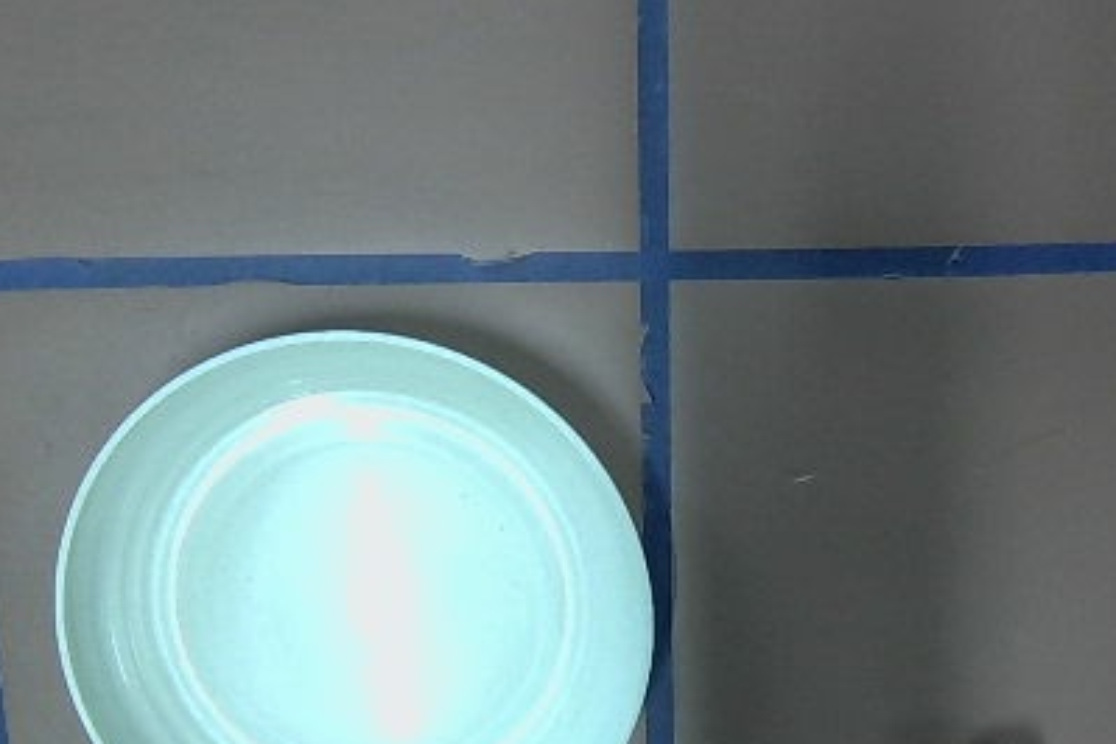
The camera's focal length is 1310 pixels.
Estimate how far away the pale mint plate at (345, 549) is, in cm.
43.3
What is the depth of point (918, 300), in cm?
43.8
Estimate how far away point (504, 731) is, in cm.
46.0
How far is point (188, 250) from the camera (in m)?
0.432
